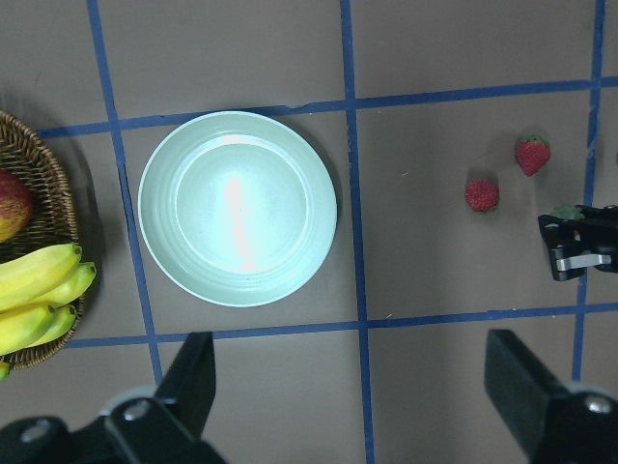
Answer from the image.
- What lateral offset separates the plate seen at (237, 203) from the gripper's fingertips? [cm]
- Best guess: 10.0 centimetres left.
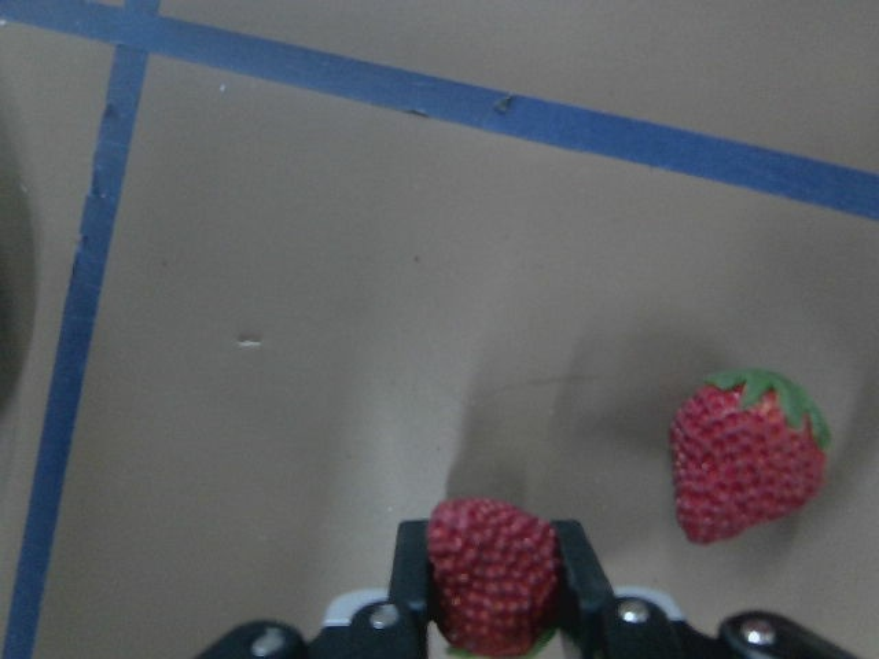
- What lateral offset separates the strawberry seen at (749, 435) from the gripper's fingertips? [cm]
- Best guess: 5.0 centimetres right.
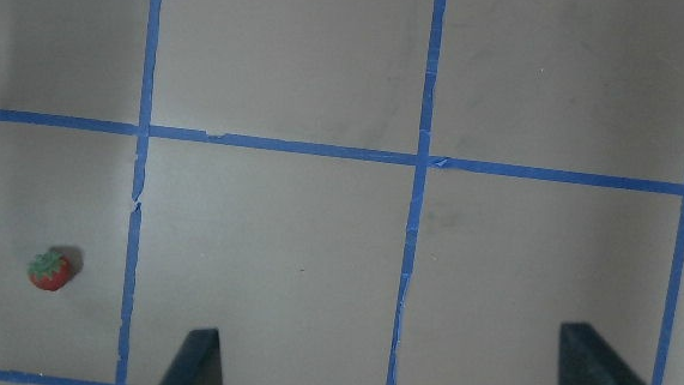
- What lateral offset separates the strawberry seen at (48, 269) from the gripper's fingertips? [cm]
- Best guess: 26.4 centimetres left.
